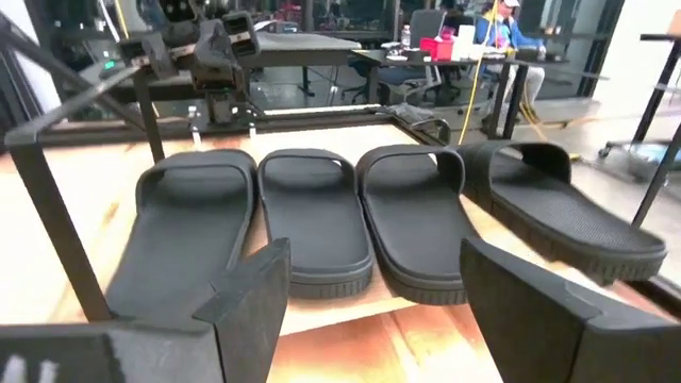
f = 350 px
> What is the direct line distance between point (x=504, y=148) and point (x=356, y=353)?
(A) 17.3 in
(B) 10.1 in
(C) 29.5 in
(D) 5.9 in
B
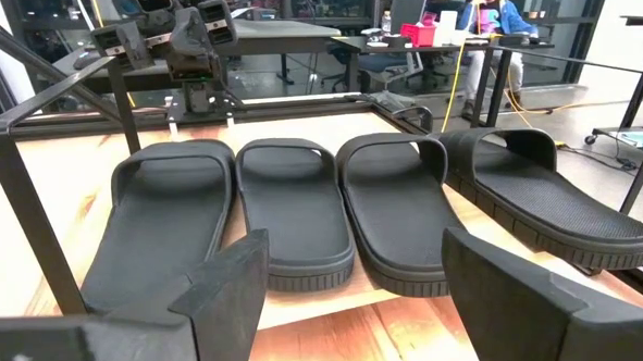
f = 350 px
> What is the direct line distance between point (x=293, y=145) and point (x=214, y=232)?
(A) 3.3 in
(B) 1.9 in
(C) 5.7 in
C
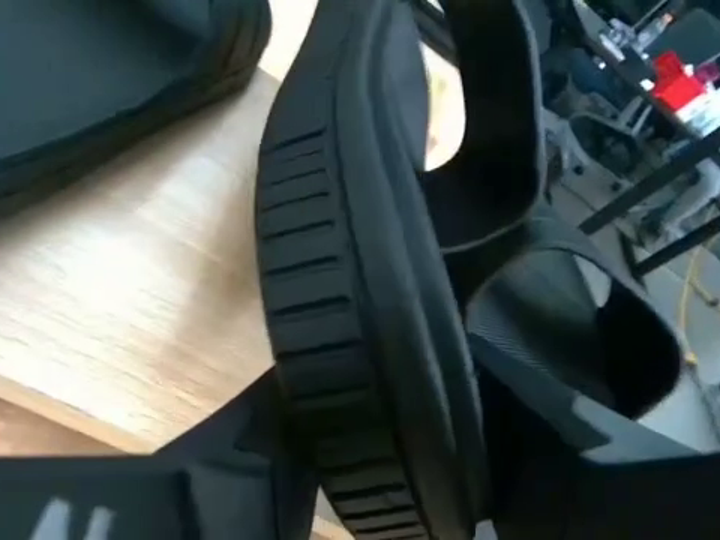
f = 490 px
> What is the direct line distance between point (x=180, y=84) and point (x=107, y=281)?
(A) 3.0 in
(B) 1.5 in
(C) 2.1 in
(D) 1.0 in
A
